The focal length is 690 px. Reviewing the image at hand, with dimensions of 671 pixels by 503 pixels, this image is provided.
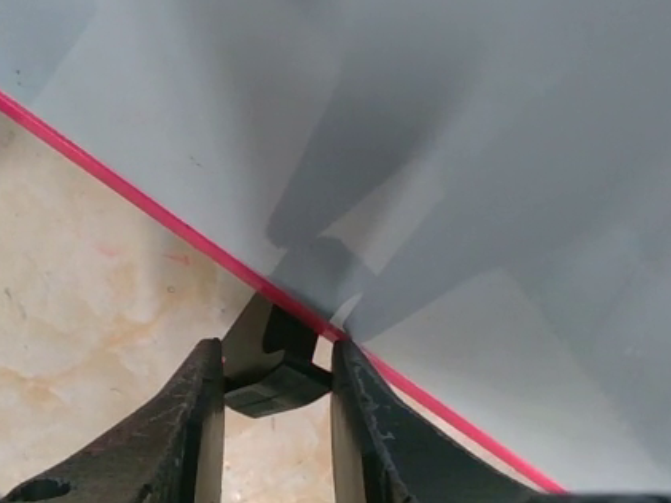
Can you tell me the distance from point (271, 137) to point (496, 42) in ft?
0.162

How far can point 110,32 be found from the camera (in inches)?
5.22

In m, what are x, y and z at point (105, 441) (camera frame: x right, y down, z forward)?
(-0.029, 0.024, 0.084)

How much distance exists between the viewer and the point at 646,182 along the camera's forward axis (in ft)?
0.514

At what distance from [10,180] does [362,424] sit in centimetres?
10.4

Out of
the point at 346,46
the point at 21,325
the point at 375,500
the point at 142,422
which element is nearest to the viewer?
the point at 375,500

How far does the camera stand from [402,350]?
169 mm

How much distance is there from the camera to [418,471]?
0.075 m

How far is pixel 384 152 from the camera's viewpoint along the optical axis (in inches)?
5.82

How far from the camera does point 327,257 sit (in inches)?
6.16

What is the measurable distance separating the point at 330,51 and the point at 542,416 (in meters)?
0.109

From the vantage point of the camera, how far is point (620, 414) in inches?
7.23

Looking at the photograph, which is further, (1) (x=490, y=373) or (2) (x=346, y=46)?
(1) (x=490, y=373)

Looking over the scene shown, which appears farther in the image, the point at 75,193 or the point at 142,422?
the point at 75,193

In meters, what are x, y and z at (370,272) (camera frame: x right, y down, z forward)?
(0.008, 0.005, 0.159)

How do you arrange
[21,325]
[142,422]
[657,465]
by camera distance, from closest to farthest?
[142,422]
[21,325]
[657,465]

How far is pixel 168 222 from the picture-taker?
0.152 m

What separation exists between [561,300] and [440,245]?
34mm

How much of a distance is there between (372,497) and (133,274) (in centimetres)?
11.2

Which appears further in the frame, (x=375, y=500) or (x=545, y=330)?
(x=545, y=330)

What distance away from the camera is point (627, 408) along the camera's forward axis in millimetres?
183

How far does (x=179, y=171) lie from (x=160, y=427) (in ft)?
0.234

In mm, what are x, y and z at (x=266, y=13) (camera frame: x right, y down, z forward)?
(-14, -47, 134)
